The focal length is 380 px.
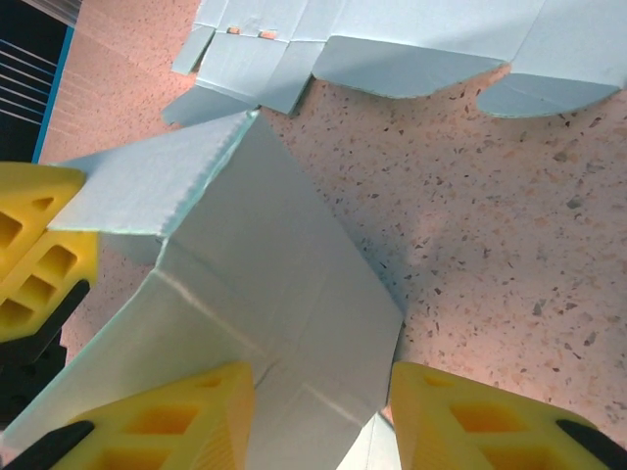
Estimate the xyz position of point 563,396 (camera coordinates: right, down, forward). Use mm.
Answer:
(77, 48, 117)

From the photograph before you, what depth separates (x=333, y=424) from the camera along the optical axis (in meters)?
0.125

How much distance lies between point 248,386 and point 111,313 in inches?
11.30

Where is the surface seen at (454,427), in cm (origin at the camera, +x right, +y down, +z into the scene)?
(2.2, 3.0, 6.1)

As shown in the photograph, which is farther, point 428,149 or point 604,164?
point 428,149

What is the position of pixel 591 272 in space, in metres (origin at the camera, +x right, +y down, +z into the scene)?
(0.086, 0.011, 0.119)

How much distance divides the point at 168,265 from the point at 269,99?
0.190 m

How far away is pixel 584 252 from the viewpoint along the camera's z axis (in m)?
0.121

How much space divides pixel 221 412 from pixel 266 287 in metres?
0.032

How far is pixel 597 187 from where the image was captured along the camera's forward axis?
0.122 meters

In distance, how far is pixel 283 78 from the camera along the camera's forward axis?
0.234 meters

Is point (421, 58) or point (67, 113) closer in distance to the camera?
point (421, 58)

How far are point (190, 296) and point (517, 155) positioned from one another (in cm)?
12.5

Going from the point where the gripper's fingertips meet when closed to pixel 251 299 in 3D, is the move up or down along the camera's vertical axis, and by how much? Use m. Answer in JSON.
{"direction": "up", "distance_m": 0.021}

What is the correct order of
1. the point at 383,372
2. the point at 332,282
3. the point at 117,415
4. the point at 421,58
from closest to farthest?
the point at 117,415, the point at 332,282, the point at 383,372, the point at 421,58

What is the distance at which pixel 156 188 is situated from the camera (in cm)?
9.5

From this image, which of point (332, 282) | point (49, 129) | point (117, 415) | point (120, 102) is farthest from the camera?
point (49, 129)

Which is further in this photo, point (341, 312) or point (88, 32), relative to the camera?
point (88, 32)

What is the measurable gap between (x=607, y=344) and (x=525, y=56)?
105 mm

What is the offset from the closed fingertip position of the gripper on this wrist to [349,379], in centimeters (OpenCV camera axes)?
(1.0, 1.1, 3.2)

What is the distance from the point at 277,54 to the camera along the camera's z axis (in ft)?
0.801

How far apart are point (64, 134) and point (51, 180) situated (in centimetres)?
49.9

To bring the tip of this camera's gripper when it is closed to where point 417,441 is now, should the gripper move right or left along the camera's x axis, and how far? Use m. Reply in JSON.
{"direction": "right", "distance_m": 0.018}

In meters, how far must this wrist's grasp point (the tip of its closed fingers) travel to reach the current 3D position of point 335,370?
0.027

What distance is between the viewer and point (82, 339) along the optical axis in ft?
1.169

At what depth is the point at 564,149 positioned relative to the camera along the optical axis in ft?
0.426

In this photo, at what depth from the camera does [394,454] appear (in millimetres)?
147
